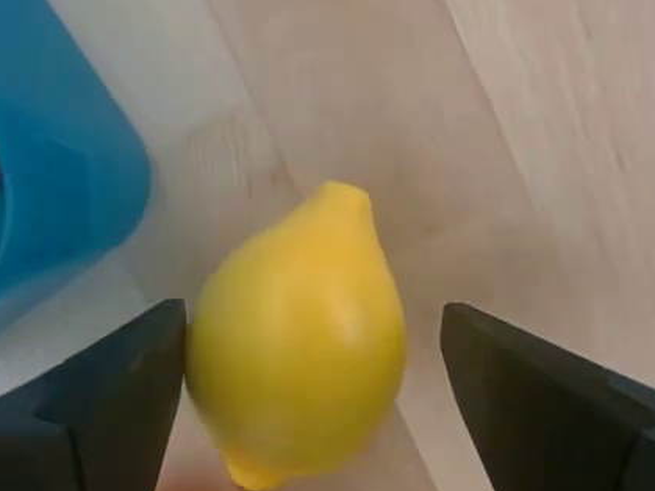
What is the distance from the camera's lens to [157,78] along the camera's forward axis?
0.412 feet

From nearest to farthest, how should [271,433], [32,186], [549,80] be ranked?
[32,186] < [271,433] < [549,80]

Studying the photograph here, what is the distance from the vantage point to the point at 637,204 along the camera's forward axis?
12.6cm

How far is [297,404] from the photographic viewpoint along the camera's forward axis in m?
0.090

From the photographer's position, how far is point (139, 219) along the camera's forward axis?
126mm

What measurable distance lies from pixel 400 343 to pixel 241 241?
0.050 metres

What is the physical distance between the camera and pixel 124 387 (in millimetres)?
68

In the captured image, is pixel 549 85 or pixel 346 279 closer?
pixel 346 279

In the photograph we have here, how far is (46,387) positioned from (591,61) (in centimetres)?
12.8

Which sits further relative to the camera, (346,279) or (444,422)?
(444,422)

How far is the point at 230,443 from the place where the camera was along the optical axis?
0.096m

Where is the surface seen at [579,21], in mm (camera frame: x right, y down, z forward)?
(56, -50, 122)

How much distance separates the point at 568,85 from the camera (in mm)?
124

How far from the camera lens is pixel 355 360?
0.091 meters

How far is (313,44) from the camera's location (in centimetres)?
12.4

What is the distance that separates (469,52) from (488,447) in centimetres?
8.6

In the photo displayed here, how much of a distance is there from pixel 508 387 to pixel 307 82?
0.081 m

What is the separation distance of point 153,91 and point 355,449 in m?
0.097

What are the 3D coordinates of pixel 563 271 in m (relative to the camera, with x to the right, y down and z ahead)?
(0.055, 0.006, 0.128)

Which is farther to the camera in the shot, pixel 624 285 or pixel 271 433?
pixel 624 285

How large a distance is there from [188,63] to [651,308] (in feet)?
0.411

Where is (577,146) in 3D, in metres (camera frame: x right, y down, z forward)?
(0.057, -0.023, 0.125)

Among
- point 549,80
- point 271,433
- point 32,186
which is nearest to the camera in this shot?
point 32,186
